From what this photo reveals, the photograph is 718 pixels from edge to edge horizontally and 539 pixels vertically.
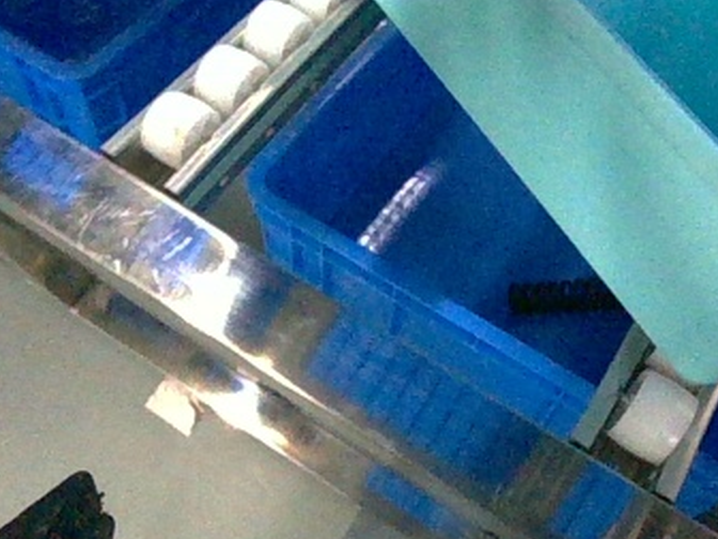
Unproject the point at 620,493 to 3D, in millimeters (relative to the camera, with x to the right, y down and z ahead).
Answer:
(93, 79, 297)

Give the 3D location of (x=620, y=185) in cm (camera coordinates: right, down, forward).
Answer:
(9.3, -3.0, 30.3)

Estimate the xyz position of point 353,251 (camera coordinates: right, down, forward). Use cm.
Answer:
(-0.4, -1.3, 66.8)

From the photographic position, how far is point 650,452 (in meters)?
0.316

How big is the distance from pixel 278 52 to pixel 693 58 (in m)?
0.204

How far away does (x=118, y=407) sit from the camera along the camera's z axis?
0.934 m

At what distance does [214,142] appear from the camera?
38.1 cm

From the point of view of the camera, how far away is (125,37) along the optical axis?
725 mm

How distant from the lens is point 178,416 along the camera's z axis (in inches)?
36.60

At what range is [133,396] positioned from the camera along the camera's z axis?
37.00 inches

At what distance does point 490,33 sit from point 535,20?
0.116 ft

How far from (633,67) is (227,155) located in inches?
7.45

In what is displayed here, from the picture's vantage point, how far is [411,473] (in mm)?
324

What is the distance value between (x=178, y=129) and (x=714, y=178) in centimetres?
22.0

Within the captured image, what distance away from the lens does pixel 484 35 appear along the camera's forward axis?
33.9cm

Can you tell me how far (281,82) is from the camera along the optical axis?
0.402 m

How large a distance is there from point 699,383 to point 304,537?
621 millimetres
